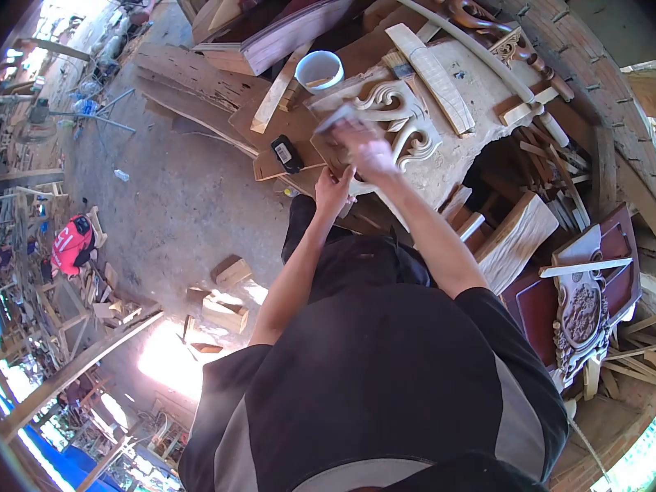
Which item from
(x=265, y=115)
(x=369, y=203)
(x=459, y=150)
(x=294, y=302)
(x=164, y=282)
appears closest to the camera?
(x=294, y=302)

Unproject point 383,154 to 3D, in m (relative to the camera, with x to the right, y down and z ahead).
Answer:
(0.113, -0.189, 0.486)

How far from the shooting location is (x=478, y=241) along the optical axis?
63.2 centimetres

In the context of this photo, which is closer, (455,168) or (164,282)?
(455,168)

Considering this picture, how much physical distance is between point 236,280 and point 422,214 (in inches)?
60.73

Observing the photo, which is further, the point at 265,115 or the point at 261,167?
the point at 261,167

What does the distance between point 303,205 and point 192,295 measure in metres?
1.464

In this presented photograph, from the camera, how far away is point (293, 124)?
636 millimetres

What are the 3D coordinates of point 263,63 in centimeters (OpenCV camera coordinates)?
(-17.9, -49.0, 52.6)

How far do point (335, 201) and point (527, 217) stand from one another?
0.523 metres

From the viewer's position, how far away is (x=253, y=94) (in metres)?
0.649

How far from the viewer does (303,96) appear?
0.612 meters

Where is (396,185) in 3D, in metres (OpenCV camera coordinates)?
(0.132, -0.118, 0.468)

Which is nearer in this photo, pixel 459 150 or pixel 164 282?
pixel 459 150

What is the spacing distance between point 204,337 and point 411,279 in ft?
6.616

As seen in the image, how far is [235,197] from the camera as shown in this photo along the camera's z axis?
157.8cm

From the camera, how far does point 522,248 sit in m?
0.547

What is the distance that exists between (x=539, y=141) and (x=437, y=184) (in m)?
0.579

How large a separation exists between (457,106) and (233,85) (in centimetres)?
67.2

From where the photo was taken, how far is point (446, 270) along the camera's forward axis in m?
0.400

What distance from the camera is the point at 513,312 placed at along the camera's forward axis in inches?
23.06

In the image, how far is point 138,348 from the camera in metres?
2.169

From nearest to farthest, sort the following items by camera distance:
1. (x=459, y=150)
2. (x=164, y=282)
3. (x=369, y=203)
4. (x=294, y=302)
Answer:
(x=294, y=302) → (x=459, y=150) → (x=369, y=203) → (x=164, y=282)
